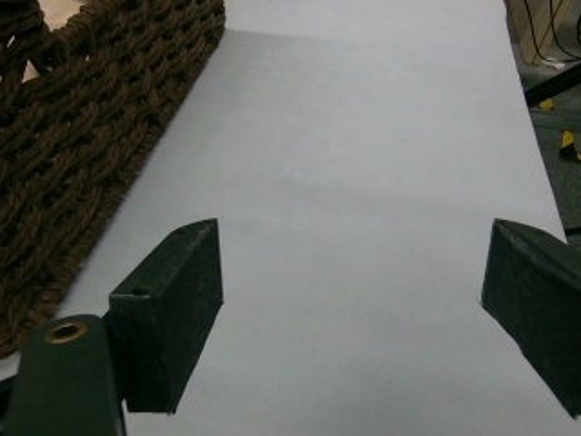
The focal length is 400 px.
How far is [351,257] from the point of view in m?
0.17

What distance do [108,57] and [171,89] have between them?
2.24 inches

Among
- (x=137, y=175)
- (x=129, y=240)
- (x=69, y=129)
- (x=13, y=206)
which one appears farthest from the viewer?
(x=137, y=175)

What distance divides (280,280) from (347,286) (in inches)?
1.11

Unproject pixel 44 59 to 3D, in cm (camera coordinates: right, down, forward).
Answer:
(-8.5, -5.5, 14.3)

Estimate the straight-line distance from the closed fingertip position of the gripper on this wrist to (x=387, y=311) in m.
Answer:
0.06

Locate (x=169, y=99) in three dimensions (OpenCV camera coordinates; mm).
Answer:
(-68, -67, 227)

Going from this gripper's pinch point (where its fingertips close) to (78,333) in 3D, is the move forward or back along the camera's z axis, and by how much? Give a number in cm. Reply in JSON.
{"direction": "back", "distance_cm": 4.3}

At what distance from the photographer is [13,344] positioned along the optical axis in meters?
0.14

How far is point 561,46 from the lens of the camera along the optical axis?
50.91 inches

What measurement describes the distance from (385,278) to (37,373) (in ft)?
0.43

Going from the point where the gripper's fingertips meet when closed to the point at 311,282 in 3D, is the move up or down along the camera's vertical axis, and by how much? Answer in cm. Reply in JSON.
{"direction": "down", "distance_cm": 2.1}

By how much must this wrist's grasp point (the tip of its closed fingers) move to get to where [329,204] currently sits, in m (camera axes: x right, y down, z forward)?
(0.002, -0.013, 0.080)

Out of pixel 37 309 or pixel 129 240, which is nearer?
pixel 37 309

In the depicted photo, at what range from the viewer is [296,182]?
0.20 metres

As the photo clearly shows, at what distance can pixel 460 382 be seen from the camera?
0.454 ft

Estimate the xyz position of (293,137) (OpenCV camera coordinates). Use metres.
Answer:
(0.002, -0.046, 0.223)

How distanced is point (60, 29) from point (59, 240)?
78 millimetres

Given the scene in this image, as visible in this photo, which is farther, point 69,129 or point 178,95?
point 178,95

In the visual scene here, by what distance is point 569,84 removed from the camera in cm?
98.6

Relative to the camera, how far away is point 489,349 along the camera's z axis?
14.5 centimetres

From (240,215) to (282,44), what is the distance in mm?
157

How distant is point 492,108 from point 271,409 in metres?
0.21

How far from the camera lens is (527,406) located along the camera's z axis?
13.2cm

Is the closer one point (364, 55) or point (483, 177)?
point (483, 177)

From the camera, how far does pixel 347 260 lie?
0.563 feet

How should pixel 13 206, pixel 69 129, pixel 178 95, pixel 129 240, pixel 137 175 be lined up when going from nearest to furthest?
pixel 13 206
pixel 69 129
pixel 129 240
pixel 137 175
pixel 178 95
